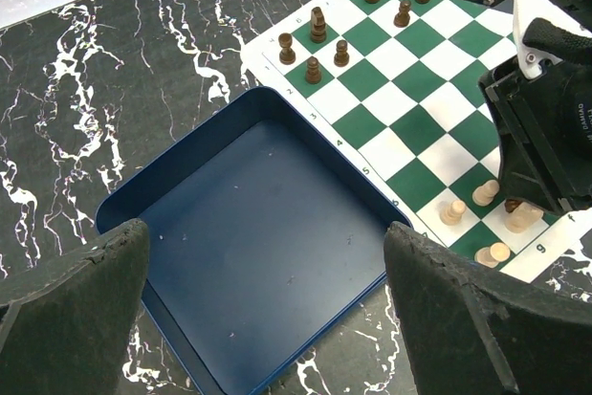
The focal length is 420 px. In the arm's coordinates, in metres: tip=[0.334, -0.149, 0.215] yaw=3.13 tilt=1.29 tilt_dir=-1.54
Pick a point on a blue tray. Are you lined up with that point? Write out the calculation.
Blue tray: pixel (263, 212)
Where the gripper would land if it went straight down: (297, 300)
Gap right in the image ≈ -0.028 m
Gap up in the image ≈ 0.075 m
Image right, in the arm's axes = (cos(yaw), sin(yaw)) = (cos(3.13), sin(3.13)) = (-1.000, 0.012)
Image up, in the arm's axes = (-sin(yaw), cos(yaw)) = (-0.012, -1.000)
Move = gap right * image right + gap up * image up = -0.028 * (-1.000, 0.012) + 0.075 * (-0.012, -1.000) = (0.027, -0.075) m
Goal = tip + move = (0.334, -0.149) + (0.027, -0.075) = (0.361, -0.224) m
Distance to move = sqrt(0.027^2 + (-0.075)^2) = 0.080 m
Lined up (within 0.02 m)? 0.080 >= 0.02, so no
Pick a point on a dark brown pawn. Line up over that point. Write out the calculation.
Dark brown pawn: pixel (314, 72)
Where the gripper would land if it went straight down: (297, 300)
Gap right in the image ≈ 0.022 m
Gap up in the image ≈ 0.208 m
Image right, in the arm's axes = (cos(yaw), sin(yaw)) = (cos(3.13), sin(3.13)) = (-1.000, 0.012)
Image up, in the arm's axes = (-sin(yaw), cos(yaw)) = (-0.012, -1.000)
Move = gap right * image right + gap up * image up = 0.022 * (-1.000, 0.012) + 0.208 * (-0.012, -1.000) = (-0.024, -0.208) m
Goal = tip + move = (0.334, -0.149) + (-0.024, -0.208) = (0.310, -0.357) m
Distance to move = sqrt((-0.024)^2 + (-0.208)^2) = 0.209 m
Lined up to begin with (within 0.02 m)? 0.209 >= 0.02, so no
